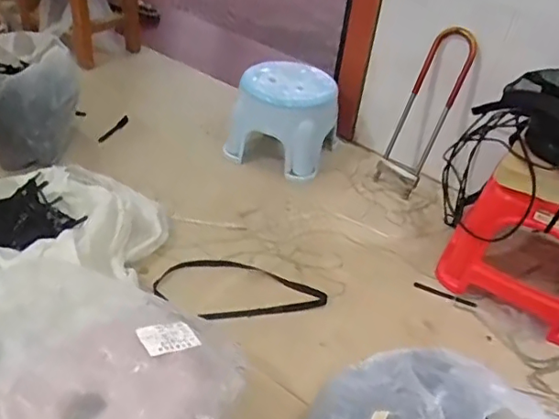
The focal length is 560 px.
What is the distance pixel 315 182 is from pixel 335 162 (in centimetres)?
13.2

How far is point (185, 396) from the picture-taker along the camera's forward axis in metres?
0.660

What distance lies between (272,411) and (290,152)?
2.189 feet

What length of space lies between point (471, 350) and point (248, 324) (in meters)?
0.415

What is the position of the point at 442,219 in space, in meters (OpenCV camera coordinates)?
(0.385, 0.023, 1.328)

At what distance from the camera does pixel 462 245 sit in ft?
3.650

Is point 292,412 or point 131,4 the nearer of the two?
point 292,412

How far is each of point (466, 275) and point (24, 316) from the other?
0.805 m

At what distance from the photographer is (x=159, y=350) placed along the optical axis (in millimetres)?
717

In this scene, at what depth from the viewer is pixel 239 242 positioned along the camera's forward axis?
3.963 feet

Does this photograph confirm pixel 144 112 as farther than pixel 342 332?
Yes

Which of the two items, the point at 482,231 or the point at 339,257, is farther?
the point at 339,257

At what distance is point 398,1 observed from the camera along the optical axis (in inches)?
49.13

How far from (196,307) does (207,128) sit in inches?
25.11

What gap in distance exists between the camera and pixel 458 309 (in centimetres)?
111.2

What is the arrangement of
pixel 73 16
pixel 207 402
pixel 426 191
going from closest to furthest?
pixel 207 402 → pixel 426 191 → pixel 73 16

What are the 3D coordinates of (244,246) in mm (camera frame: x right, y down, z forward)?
(-76, 80, 1204)

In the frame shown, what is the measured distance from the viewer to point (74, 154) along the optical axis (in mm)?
1420

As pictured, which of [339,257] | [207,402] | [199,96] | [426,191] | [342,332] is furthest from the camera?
[199,96]

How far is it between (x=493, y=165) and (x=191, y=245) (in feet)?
2.146

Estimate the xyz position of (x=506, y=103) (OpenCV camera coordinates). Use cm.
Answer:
(45.2, -21.1, 111.8)

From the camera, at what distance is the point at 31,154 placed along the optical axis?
1.319 m

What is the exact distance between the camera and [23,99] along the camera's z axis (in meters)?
1.202
